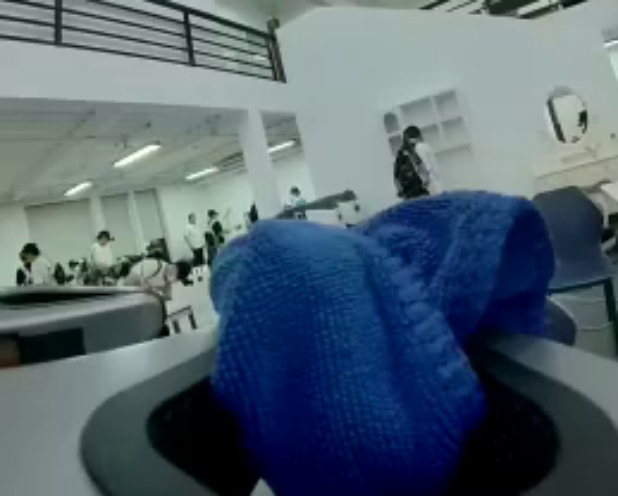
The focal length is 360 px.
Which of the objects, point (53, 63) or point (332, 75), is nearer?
point (53, 63)

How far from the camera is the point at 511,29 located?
292.4cm

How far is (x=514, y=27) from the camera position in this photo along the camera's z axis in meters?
2.906

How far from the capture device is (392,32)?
358.1 cm

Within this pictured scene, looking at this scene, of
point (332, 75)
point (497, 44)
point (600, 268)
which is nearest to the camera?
point (600, 268)

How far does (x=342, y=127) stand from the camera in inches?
165.68

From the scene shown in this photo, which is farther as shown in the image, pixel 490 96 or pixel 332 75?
pixel 332 75

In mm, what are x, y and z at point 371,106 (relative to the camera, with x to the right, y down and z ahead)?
(707, -1636, 3927)

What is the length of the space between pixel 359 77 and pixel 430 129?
44.18 inches

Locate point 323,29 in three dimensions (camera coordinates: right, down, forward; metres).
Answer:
(0.127, -2.769, 4.070)

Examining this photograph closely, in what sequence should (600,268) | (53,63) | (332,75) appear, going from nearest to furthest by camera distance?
1. (600,268)
2. (53,63)
3. (332,75)

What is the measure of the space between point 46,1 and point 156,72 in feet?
4.010

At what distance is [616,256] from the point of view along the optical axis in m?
2.373

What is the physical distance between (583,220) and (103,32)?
4201 mm

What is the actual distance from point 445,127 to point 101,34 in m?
3.613

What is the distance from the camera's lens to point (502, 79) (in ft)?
10.198

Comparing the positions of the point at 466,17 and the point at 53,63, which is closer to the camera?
the point at 53,63

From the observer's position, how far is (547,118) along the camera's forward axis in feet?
9.824

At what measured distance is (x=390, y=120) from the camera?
149.18 inches

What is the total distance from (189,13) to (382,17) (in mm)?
2316

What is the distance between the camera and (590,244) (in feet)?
5.489

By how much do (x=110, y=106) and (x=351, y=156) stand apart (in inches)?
104.50

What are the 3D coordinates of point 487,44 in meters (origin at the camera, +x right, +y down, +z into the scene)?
(1.877, -2.087, 3.084)
